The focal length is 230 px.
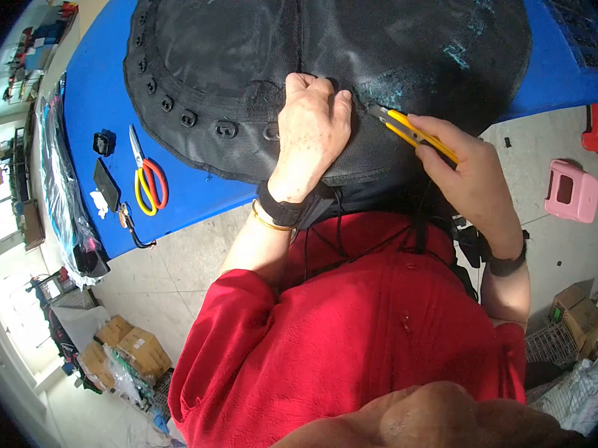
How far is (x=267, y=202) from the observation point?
0.268m

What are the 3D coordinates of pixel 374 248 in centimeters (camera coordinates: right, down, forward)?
(11.8, 3.9, 34.4)

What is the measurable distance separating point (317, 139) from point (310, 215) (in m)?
0.114

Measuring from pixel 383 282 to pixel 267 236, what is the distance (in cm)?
15.6

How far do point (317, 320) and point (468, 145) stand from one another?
0.717ft

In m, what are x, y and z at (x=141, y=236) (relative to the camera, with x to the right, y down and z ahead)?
(-0.388, 0.032, 0.468)

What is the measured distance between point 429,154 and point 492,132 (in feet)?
3.102

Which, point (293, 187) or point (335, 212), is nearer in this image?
point (293, 187)

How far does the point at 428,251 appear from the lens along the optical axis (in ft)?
1.077

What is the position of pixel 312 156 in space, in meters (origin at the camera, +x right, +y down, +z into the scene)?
(0.014, -0.071, 0.233)

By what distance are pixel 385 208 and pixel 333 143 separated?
18.7 cm

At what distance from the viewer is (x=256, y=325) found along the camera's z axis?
0.227m

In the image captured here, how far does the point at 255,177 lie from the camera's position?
32.7 centimetres

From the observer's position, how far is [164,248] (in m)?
1.491

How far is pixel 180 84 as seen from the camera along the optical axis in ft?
1.054

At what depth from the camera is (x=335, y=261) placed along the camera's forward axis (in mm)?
360

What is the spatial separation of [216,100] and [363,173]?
244 millimetres

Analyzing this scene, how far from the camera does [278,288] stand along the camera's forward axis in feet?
1.131

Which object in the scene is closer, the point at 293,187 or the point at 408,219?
the point at 293,187

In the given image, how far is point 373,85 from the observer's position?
251mm
